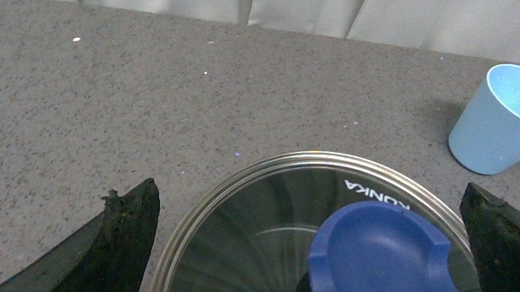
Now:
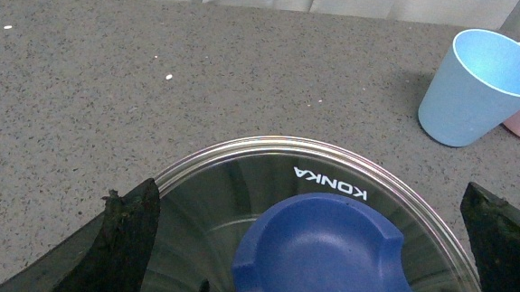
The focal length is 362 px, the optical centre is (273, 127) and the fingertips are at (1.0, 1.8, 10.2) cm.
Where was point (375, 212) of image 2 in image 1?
[426, 221]
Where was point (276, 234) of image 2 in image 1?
[343, 232]
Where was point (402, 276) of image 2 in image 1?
[448, 277]
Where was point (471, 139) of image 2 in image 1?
[500, 168]
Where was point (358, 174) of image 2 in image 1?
[399, 191]
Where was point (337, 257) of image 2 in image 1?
[392, 257]
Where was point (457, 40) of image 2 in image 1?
[490, 73]
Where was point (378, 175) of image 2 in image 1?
[418, 193]
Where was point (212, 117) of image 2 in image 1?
[256, 131]
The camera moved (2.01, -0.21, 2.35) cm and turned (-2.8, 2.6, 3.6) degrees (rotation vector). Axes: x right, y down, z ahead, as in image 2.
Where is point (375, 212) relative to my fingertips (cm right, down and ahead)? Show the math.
In image 1: (426, 221)
Lens distortion: small
With the camera's turn undone = (426, 221) rotated by (2.8, -2.6, -3.6) degrees = (410, 192)
Parallax in x = 410 − 375 = 35 px
Pixels from centre = 410 − 273 = 137 px
Depth = (focal length × move right − pixels from centre × move ahead) / parallax = (362 × 2.01 − 137 × 2.35) / 35 = (727.62 − 321.95) / 35 = 405.67 / 35 = 11.6 cm
Right of the camera = (x − centre x) × depth / focal length = (375 − 273) × 11.6 / 362 = 3.3 cm
Down from the camera = (y − centre y) × depth / focal length = (212 − 127) × 11.6 / 362 = 2.7 cm
From the fingertips = (right, down, depth) − fingertips = (3.3, 2.7, 11.6) − (1.0, 1.8, 10.2) = (2.3, 0.9, 1.4) cm
Between the fingers? maybe
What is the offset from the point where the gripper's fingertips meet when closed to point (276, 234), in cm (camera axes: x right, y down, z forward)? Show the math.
In image 1: (343, 232)
Lens distortion: small
With the camera's turn undone = (343, 232) rotated by (2.8, -2.6, -3.6) degrees = (331, 208)
Parallax in x = 331 − 276 = 55 px
Pixels from centre = 331 − 273 = 58 px
Depth = (focal length × move right − pixels from centre × move ahead) / parallax = (362 × 2.01 − 58 × 2.35) / 55 = (727.62 − 136.3) / 55 = 591.32 / 55 = 10.8 cm
Right of the camera = (x − centre x) × depth / focal length = (276 − 273) × 10.8 / 362 = 0.1 cm
Down from the camera = (y − centre y) × depth / focal length = (234 − 127) × 10.8 / 362 = 3.2 cm
From the fingertips = (right, down, depth) − fingertips = (0.1, 3.2, 10.8) − (1.0, 1.8, 10.2) = (-0.9, 1.4, 0.6) cm
Between the fingers? maybe
